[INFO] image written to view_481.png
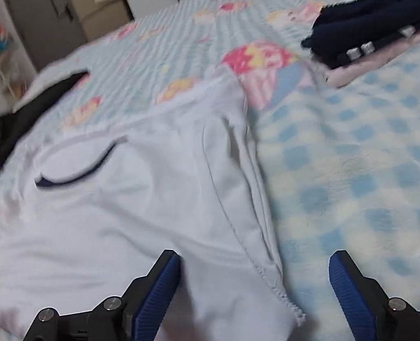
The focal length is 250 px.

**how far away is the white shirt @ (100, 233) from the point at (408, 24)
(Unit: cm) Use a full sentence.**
The vector from the point at (408, 24) to the white shirt @ (100, 233) has a length of 34.1cm.

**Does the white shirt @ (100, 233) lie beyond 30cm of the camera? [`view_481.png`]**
no

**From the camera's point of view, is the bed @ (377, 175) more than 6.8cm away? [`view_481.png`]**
yes

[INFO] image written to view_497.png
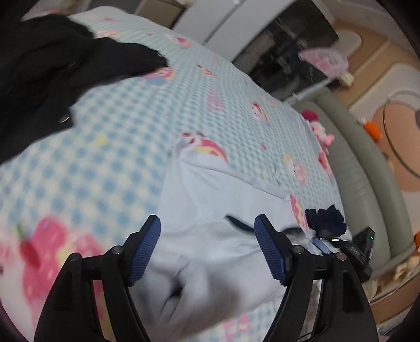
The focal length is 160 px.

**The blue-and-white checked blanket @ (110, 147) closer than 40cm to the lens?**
yes

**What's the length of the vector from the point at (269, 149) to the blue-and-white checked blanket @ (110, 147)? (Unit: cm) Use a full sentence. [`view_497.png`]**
The real-world distance between the point at (269, 149) and the blue-and-white checked blanket @ (110, 147) is approximately 51.0cm.

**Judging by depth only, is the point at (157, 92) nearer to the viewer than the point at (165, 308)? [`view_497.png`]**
no

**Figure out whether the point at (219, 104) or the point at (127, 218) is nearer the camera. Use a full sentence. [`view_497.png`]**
Comparing how far the point at (127, 218) and the point at (219, 104) are from the camera, the nearer is the point at (127, 218).

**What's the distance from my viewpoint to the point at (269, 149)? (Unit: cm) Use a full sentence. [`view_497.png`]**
In camera coordinates, the point at (269, 149) has a depth of 54.7cm.

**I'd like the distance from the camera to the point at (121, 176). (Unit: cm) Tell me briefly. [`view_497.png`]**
The camera is separated from the point at (121, 176) by 17.1cm.

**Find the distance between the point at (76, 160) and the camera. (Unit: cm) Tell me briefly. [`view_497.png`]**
The point at (76, 160) appears at a camera distance of 14.3cm.

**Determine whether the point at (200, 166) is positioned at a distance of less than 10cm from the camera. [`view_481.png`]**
no

